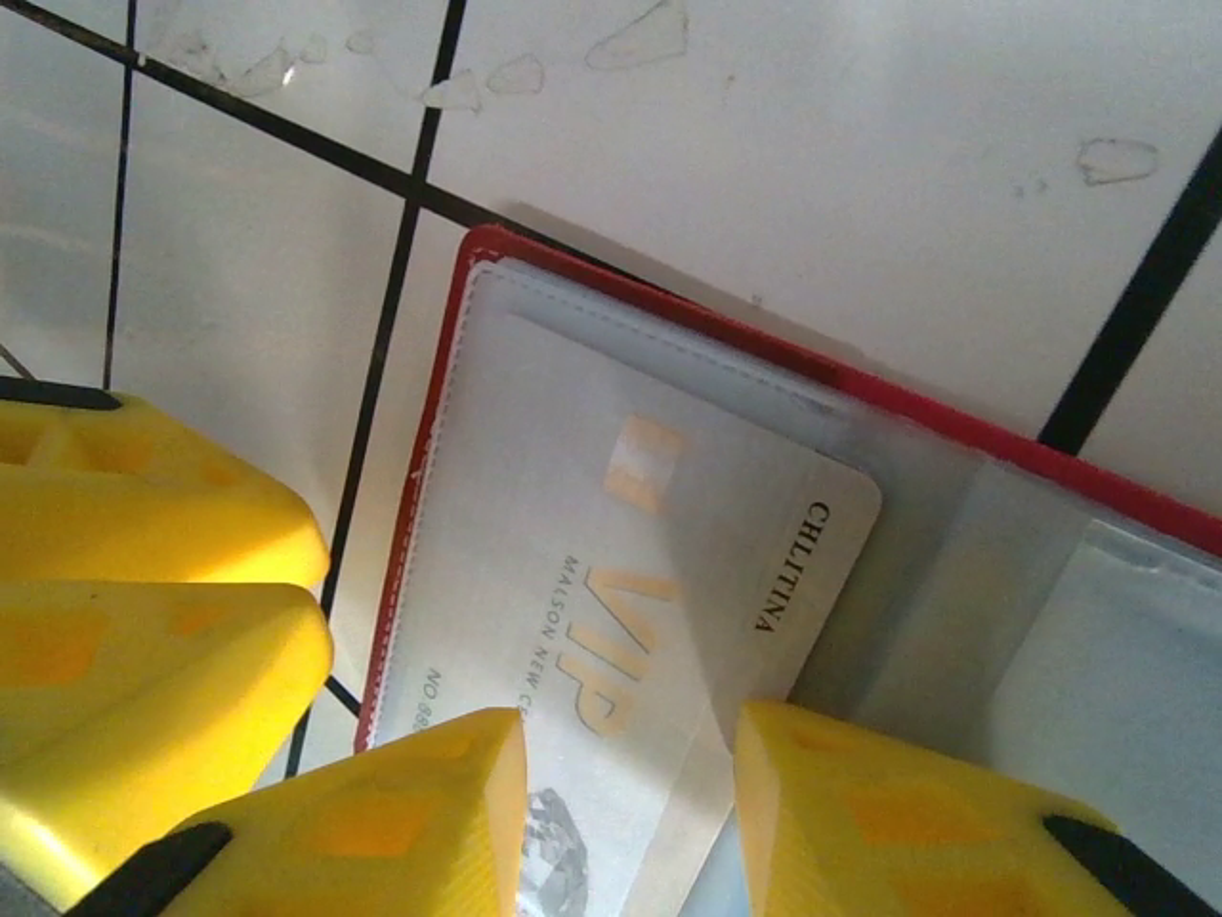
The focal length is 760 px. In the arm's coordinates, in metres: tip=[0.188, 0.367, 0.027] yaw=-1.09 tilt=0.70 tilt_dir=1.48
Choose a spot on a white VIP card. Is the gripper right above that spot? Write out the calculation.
White VIP card: at (631, 564)
Spot straight below the gripper: (648, 730)
Gap right in the picture: about -0.002 m
Gap up in the picture: about 0.022 m
Picture right, in the arm's axes = (cos(yaw), sin(yaw)) = (cos(-1.09), sin(-1.09)) = (0.462, -0.887)
Picture up, in the arm's axes = (-sin(yaw), cos(yaw)) = (0.887, 0.462)
Move = gap right * picture right + gap up * picture up = -0.002 * (0.462, -0.887) + 0.022 * (0.887, 0.462) = (0.019, 0.012) m
Goal = tip + move = (0.188, 0.367) + (0.019, 0.012) = (0.207, 0.379) m
Length of the move = sqrt(0.019^2 + 0.012^2) = 0.022 m
Lined up (within 0.02 m)? 0.022 >= 0.02, so no
